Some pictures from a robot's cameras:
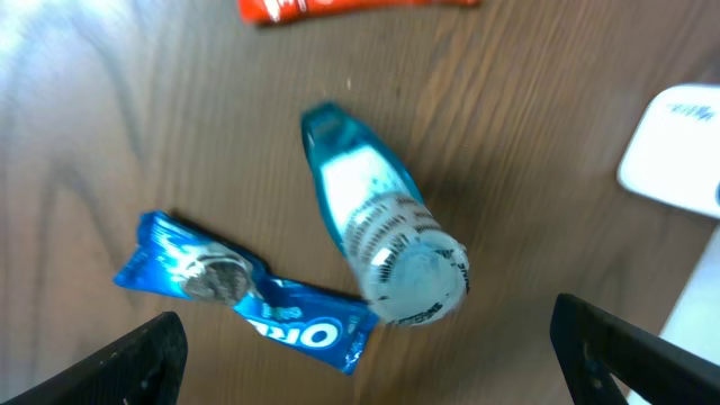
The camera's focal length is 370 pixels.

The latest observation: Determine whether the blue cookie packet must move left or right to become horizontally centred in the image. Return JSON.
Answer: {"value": "right"}
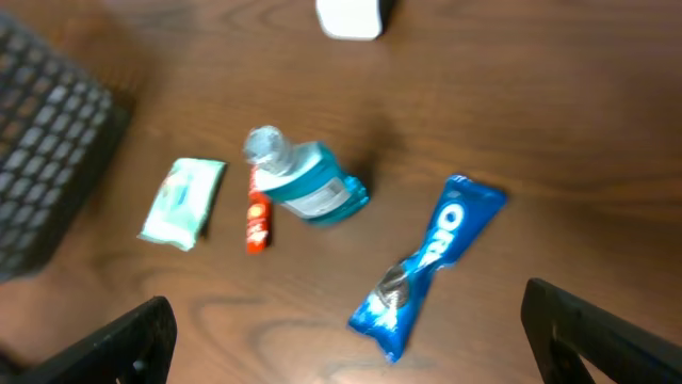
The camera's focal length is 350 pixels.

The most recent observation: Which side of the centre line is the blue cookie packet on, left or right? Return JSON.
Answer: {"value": "right"}
